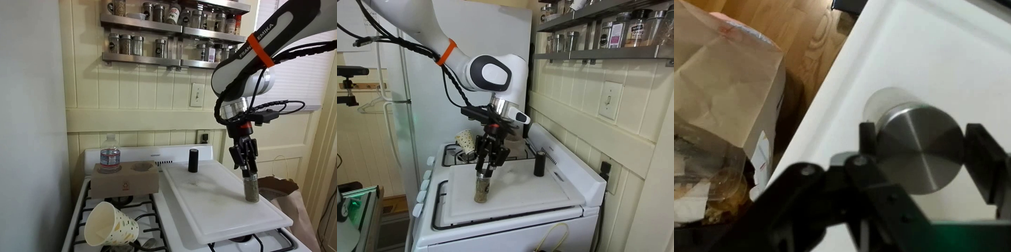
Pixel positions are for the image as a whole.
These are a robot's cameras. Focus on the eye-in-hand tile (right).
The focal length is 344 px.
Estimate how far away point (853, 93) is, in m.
0.26
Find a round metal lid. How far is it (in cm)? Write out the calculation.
Pixel: (922, 150)
Opposite edges: (887, 111), (951, 181)
Size in the image = √((951 − 887)² + (181 − 111)²) = 95 px
Real size ≈ 4.6 cm
Depth = focal length × real size ÷ size in the image = 344 × 4.6 ÷ 95 = 16.7 cm
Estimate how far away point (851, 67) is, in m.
0.26
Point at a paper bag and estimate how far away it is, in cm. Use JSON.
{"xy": [708, 80], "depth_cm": 43.6}
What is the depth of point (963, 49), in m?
0.26
